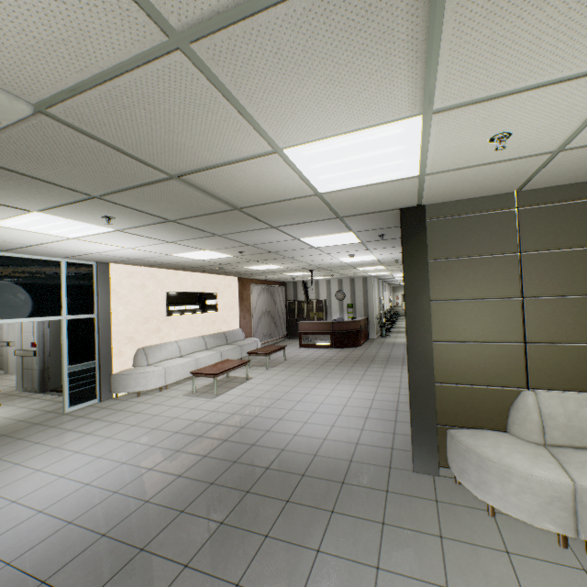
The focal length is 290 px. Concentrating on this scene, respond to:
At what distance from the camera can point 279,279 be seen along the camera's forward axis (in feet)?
48.7

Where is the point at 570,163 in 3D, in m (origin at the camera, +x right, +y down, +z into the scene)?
(2.45, -1.15, 2.60)

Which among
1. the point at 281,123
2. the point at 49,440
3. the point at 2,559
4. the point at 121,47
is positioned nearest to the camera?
the point at 121,47

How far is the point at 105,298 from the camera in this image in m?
7.06

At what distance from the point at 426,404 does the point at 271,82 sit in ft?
11.9

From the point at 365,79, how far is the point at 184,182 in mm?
1805

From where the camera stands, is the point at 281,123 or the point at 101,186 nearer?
the point at 281,123

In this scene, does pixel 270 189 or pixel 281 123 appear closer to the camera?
pixel 281 123

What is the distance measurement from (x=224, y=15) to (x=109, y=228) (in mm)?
3783

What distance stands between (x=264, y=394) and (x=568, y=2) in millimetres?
6964

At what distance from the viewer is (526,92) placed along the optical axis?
1.64 metres

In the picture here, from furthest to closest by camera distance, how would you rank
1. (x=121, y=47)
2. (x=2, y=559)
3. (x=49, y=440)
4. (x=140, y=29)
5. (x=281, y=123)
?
(x=49, y=440), (x=2, y=559), (x=281, y=123), (x=121, y=47), (x=140, y=29)

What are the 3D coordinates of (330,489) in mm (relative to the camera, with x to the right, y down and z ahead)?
(427, 2249, 3371)

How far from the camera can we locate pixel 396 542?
8.54 feet

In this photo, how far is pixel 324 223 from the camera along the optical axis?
4285 millimetres

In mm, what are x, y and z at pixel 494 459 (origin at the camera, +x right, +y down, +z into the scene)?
(1918, 1578, 2797)

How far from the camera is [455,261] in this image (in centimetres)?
350

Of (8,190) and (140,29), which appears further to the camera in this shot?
(8,190)

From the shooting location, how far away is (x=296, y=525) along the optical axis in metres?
2.86

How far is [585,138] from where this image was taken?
7.15 feet

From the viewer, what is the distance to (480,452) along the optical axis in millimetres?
2918

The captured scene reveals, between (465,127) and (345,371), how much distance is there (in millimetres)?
7700

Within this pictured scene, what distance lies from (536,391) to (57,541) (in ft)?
16.5
